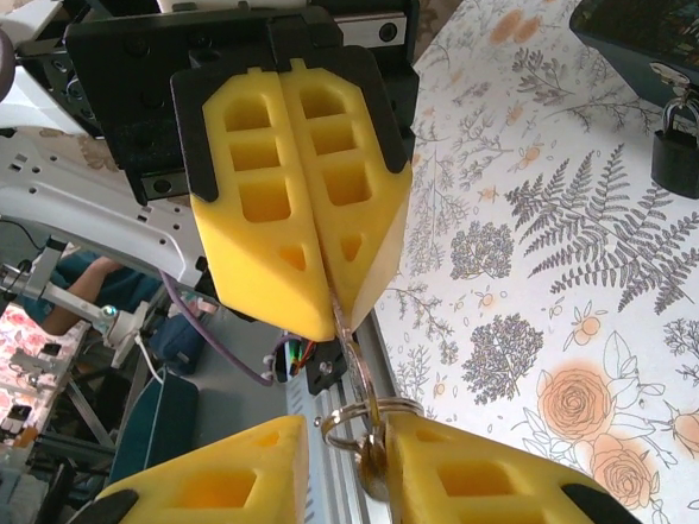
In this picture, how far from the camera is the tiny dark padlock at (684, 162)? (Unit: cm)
approximately 23.4 centimetres
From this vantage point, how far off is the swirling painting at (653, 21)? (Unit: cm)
approximately 22.1 centimetres
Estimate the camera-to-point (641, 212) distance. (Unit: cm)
approximately 26.7 centimetres
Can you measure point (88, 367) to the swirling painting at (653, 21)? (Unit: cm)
approximately 419.7 centimetres
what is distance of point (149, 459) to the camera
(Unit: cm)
approximately 58.9 centimetres
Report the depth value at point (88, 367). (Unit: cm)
approximately 364.5 centimetres
